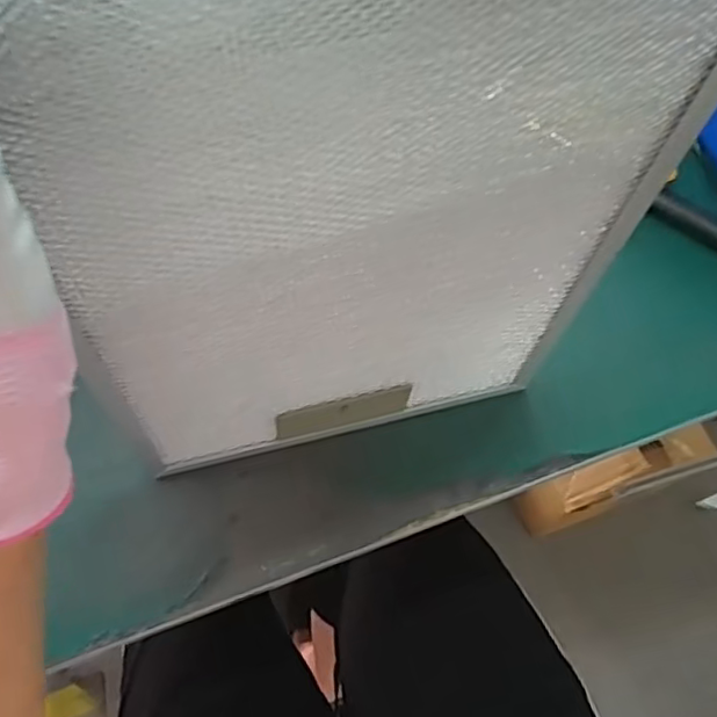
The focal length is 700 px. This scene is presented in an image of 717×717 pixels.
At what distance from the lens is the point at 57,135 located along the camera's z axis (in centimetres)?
18.9

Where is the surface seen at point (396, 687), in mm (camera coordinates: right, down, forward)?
(30, 282, 585)

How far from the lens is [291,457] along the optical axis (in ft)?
1.48

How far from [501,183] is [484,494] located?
0.24 meters

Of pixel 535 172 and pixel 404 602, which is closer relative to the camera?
pixel 535 172

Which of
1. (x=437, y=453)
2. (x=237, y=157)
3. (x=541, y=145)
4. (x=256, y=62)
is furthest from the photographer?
(x=437, y=453)

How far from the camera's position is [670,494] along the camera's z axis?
124.6cm

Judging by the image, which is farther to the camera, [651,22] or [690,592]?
[690,592]

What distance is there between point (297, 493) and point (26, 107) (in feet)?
1.03

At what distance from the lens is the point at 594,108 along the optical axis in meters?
0.25

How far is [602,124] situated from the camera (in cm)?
26.4

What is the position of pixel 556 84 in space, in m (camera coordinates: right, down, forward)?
(0.063, -0.088, 0.238)

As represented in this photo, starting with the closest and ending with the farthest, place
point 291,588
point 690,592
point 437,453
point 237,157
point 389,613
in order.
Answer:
point 237,157, point 437,453, point 389,613, point 291,588, point 690,592

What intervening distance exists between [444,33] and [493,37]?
1.7cm

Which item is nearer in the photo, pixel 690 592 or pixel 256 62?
pixel 256 62

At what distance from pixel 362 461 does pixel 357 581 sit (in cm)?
22.4

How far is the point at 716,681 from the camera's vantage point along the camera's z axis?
3.892 feet

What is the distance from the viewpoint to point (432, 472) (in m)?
0.46

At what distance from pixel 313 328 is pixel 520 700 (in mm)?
401

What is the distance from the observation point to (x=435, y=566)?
2.092ft

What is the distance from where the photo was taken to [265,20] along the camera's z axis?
0.609 feet

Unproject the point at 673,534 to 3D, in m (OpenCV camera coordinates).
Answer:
(0.533, 0.306, 1.237)

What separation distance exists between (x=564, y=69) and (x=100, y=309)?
181 millimetres
